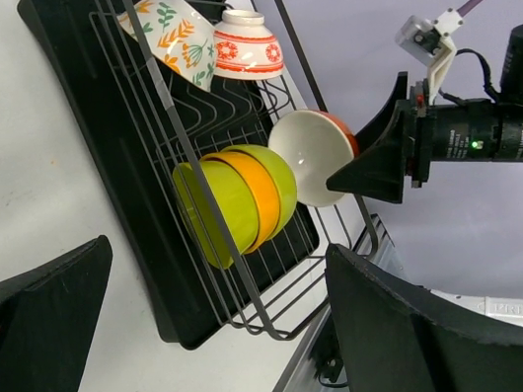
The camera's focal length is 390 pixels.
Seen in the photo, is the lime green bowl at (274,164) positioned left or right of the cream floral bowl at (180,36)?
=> right
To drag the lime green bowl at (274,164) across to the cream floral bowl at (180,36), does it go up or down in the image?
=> up
